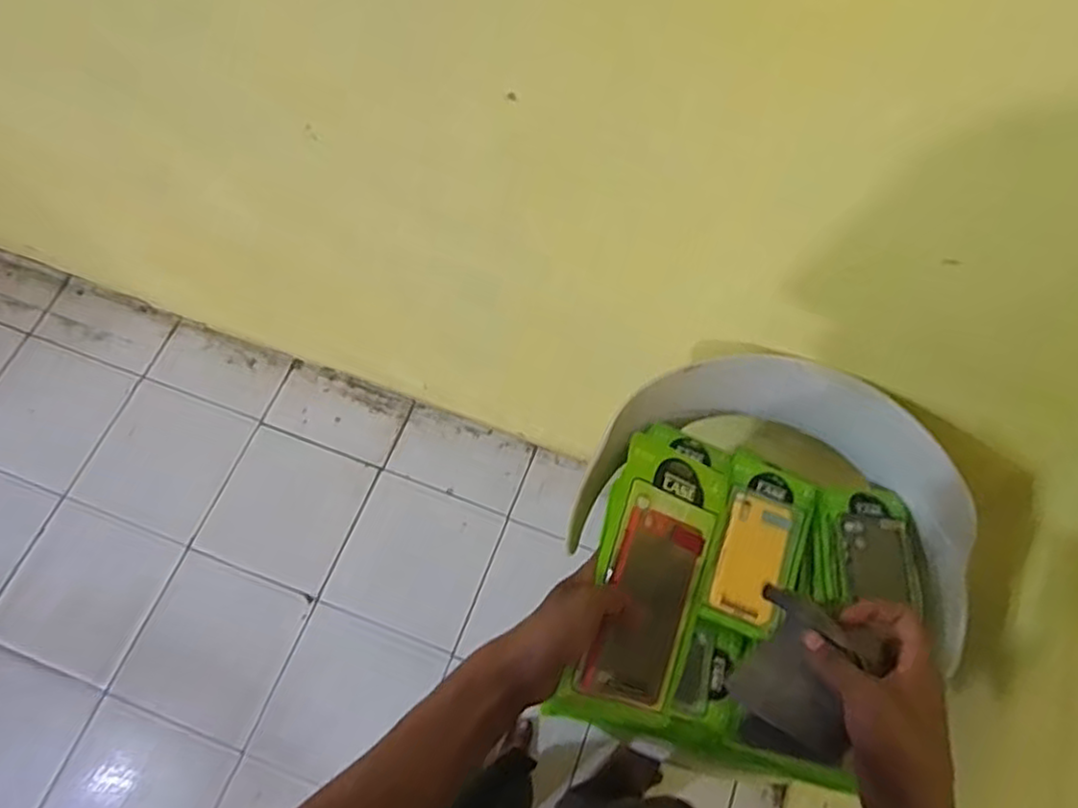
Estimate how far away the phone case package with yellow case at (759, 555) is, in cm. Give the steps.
Endpoints: (780, 469), (743, 633)
Real size ≈ 20.6 cm
Size in pixels = sqrt((780 - 743)^2 + (633 - 469)^2) = 168 px
Focal length ≈ 700 px
Distance = focal length * real size / size in pixels = 700 * 20.6 / 168 = 85.8 cm
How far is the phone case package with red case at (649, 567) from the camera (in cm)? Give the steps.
Endpoints: (684, 435), (602, 699)
Real size ≈ 22.1 cm
Size in pixels = sqrt((684 - 602)^2 + (699 - 435)^2) = 276 px
Distance = focal length * real size / size in pixels = 700 * 22.1 / 276 = 56.1 cm
